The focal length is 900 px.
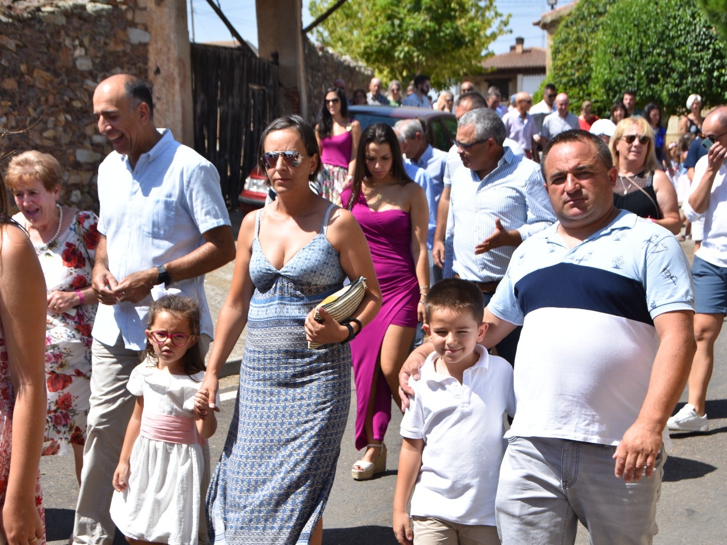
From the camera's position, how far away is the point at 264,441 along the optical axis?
12.1 ft

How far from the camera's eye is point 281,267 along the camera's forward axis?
3.77 m

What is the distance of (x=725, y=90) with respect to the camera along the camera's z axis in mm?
23779

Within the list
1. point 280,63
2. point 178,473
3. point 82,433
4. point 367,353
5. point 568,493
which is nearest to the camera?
point 568,493

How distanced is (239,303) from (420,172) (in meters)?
3.65

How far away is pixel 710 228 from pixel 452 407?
3.64 m

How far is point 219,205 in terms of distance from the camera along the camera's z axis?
4.27 meters

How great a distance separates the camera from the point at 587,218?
2.93 meters

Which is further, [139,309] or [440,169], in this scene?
[440,169]

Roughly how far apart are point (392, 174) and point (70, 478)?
107 inches

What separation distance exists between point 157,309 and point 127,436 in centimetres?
59

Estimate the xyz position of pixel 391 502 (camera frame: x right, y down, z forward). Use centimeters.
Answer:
(15, 128, 500)

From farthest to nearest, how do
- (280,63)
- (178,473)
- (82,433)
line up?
(280,63) → (82,433) → (178,473)

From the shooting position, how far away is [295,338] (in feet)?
12.1

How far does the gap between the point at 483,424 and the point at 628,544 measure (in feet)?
2.28

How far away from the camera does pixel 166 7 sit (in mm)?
11231

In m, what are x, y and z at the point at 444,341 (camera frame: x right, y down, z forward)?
(0.31, 0.26, 3.39)

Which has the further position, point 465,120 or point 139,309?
point 465,120

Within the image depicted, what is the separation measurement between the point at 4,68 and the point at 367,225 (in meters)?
5.90

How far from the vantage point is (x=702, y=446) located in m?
5.90

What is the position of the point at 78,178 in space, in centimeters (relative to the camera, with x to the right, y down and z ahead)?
(-337, -111, 1064)

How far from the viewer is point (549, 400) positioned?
2911 mm

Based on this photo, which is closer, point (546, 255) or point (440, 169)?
point (546, 255)
